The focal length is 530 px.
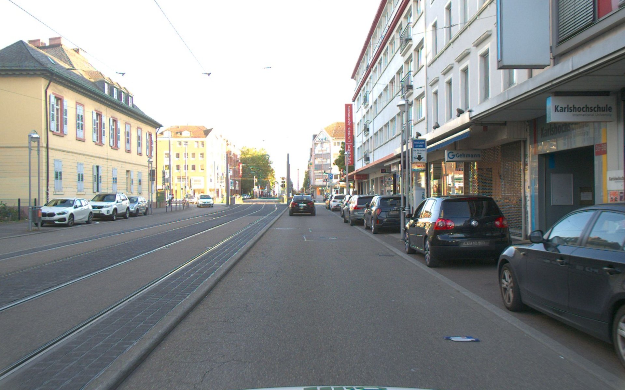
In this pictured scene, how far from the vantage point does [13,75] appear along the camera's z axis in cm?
3279

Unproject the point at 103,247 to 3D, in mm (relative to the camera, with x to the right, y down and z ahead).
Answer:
(-6065, 1512, 14844)

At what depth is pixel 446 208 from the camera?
1087cm

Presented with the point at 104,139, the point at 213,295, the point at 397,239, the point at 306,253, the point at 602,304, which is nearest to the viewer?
the point at 602,304

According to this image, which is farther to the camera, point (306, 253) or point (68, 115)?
point (68, 115)

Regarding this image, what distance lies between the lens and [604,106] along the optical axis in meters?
11.0

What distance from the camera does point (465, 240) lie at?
10.6 m

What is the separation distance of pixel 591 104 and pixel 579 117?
0.37m

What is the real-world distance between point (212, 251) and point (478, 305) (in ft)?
26.3

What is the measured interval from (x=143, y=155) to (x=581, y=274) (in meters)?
52.8

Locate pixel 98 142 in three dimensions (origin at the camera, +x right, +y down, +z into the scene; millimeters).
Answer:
(-17809, -3847, 42725)

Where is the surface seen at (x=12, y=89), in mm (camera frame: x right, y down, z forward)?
(-19202, -6174, 33127)

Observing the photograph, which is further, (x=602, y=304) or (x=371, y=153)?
(x=371, y=153)

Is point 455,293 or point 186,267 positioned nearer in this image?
point 455,293

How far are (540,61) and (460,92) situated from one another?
8735 millimetres

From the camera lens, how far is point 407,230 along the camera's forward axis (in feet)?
46.4

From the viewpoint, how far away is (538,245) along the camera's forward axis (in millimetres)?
6333

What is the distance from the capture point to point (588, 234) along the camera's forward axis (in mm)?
5361

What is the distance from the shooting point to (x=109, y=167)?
44.2m

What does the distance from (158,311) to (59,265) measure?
567cm

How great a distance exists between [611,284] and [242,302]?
479 cm

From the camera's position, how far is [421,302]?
7.68 metres

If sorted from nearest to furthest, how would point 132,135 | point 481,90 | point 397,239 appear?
point 397,239 → point 481,90 → point 132,135
